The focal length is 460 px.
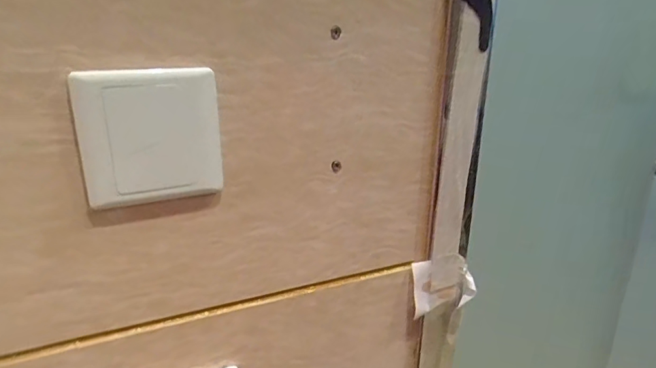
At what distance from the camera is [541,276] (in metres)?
1.037

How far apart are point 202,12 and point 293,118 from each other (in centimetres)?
9.2

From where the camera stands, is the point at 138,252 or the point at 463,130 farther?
the point at 463,130

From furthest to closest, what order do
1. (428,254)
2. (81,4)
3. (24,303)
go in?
(428,254)
(24,303)
(81,4)

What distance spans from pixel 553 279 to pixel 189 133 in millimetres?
977

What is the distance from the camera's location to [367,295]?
41.7 centimetres

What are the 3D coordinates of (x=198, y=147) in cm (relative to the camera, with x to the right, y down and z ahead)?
(-8.5, -2.4, 30.6)

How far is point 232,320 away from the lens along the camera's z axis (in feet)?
1.179

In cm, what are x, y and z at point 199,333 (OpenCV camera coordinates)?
(-9.7, 11.3, 35.0)

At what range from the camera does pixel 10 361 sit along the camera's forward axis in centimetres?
29.4

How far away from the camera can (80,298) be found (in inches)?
11.95

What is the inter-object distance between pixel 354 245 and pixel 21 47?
0.874 feet

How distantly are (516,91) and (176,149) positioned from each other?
1.785 feet

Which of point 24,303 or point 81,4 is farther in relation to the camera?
point 24,303

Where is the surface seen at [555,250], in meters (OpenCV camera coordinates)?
(0.488, 0.143, 0.998)

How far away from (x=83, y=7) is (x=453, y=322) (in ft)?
1.324

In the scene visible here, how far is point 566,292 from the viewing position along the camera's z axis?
41.24 inches

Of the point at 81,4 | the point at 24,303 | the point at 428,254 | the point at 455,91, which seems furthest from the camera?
the point at 428,254

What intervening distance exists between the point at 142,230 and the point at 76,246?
40mm

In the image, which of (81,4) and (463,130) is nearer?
(81,4)

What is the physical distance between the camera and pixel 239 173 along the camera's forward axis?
1.088 ft

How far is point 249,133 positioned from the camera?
0.324 metres

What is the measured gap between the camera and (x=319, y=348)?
410mm
